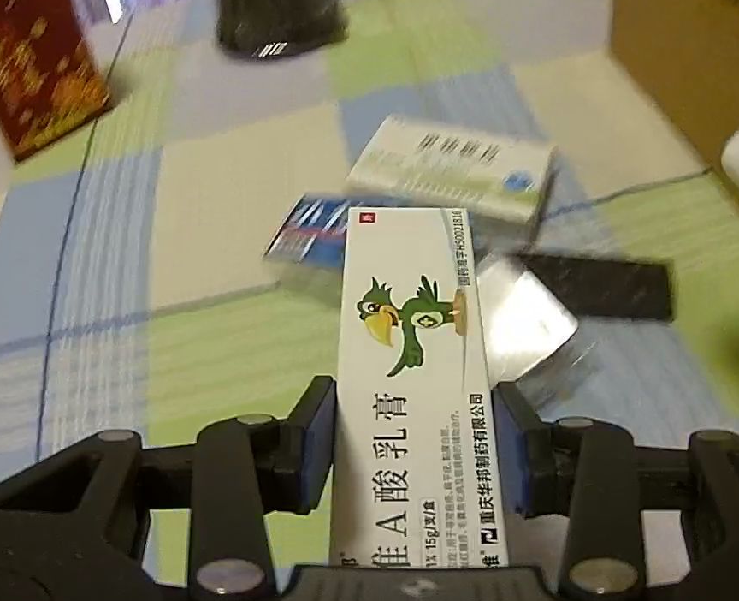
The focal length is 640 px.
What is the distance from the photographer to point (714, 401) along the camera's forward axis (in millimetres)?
291

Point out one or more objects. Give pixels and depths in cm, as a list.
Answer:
- table (228,170): 45.3 cm
- ointment box (411,342): 16.0 cm

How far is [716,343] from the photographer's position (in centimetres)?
31.2

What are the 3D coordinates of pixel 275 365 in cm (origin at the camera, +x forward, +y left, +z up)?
(34.5, 5.1, -3.6)

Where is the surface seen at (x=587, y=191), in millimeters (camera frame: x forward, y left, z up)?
(397, -142, 70)

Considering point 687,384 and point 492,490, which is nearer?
point 492,490

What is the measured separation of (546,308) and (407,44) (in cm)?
33.5

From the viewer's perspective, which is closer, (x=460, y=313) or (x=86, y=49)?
(x=460, y=313)

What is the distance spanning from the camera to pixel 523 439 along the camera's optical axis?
0.110m

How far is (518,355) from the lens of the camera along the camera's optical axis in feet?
0.963

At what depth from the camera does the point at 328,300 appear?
1.210ft

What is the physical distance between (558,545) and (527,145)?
252 millimetres

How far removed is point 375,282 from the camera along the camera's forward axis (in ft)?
0.563

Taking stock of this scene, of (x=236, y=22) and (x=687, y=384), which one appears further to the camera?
(x=236, y=22)

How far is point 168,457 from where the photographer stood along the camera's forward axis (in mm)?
99

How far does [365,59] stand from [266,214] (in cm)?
19.5

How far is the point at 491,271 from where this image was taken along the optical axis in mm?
313

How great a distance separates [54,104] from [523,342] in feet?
1.417
